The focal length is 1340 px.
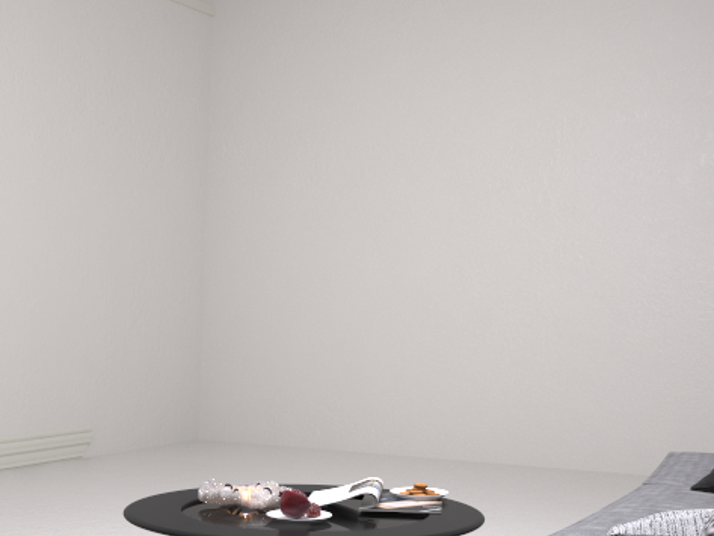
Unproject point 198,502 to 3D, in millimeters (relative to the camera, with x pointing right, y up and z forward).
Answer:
(-431, -638, 3664)

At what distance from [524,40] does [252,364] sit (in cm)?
282

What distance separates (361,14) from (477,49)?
864mm

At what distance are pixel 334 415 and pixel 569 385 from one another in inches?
63.7

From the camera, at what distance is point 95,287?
8.15m

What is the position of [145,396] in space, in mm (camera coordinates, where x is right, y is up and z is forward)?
(-1355, -825, 8653)

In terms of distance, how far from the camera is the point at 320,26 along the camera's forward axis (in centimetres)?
894

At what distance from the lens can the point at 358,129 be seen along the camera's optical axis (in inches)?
346

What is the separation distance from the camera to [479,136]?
27.7ft

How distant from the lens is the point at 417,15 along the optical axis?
28.4ft

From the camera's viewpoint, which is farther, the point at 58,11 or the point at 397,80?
the point at 397,80

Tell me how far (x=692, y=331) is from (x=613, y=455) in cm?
89

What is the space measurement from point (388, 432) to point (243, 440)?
3.53 ft

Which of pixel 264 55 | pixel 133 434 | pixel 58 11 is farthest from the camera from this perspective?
pixel 264 55

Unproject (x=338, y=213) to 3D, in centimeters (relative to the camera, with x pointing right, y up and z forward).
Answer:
(-12, 36, 884)

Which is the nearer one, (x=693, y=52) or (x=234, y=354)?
(x=693, y=52)

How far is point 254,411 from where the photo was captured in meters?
9.06

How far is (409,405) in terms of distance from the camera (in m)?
8.58

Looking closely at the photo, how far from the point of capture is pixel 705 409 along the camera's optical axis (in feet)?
25.5

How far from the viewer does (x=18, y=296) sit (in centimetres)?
752

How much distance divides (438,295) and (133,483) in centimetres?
244

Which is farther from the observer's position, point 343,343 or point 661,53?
point 343,343

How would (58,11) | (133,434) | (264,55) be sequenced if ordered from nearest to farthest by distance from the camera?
1. (58,11)
2. (133,434)
3. (264,55)
